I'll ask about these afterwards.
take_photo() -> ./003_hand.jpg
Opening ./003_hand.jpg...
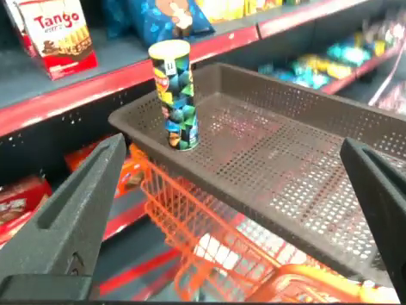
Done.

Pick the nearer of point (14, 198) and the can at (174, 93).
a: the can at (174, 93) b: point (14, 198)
a
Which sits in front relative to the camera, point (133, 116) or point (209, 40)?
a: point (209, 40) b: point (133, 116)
b
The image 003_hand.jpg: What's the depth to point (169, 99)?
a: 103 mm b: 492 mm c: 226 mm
b
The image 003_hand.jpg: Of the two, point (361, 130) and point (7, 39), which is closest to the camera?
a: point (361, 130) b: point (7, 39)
a
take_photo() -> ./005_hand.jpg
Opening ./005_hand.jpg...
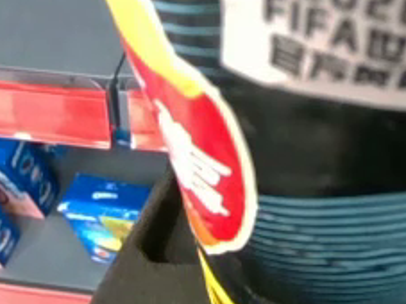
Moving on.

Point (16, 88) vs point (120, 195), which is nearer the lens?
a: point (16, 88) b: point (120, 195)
a
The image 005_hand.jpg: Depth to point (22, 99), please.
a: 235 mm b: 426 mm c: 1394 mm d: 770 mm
b
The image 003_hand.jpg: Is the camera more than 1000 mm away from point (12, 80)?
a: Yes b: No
b
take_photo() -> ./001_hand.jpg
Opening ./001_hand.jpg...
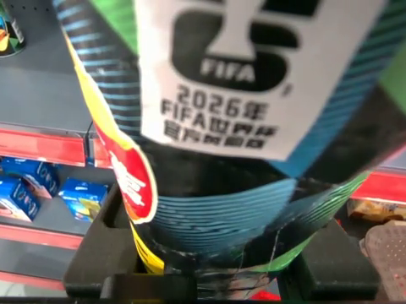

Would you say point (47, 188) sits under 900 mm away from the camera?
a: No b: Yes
b
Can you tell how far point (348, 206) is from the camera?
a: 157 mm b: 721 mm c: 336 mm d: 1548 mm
b
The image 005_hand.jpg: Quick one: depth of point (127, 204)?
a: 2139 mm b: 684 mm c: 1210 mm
b
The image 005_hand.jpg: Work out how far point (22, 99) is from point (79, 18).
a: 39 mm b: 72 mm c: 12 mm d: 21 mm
b
